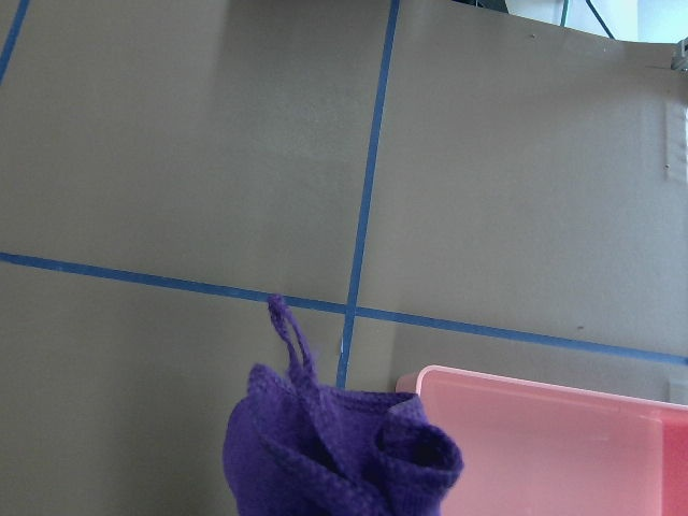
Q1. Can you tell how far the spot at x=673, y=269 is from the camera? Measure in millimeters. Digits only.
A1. 595

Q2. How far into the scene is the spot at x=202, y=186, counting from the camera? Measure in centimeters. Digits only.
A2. 52.3

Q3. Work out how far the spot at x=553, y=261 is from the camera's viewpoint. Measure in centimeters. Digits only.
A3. 57.1

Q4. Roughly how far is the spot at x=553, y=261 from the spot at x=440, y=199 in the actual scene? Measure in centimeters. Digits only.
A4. 14.9

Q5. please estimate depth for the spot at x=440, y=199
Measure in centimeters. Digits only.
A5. 56.4

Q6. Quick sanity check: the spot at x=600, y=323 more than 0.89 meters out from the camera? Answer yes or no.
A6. No.

